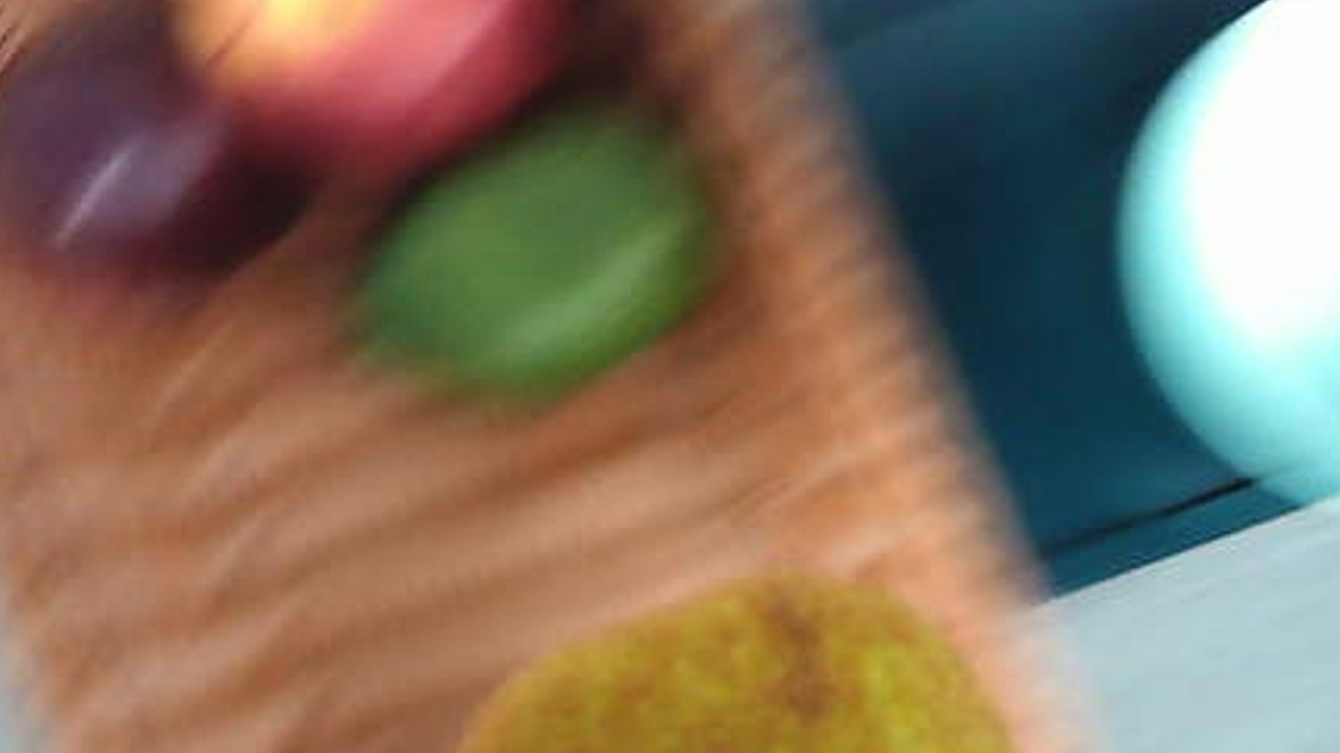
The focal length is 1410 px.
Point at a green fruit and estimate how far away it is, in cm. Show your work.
Pixel: (554, 254)
Edge pixels: (372, 355), (695, 178)
Size in the image = √((695 - 372)² + (355 - 178)²) = 368 px
Physical size ≈ 8.1 cm
Distance = focal length · physical size / size in the image = 1410 · 8.1 / 368 = 31.0 cm
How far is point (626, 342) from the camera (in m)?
0.316
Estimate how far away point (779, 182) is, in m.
0.311
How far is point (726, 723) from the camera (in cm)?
11.6
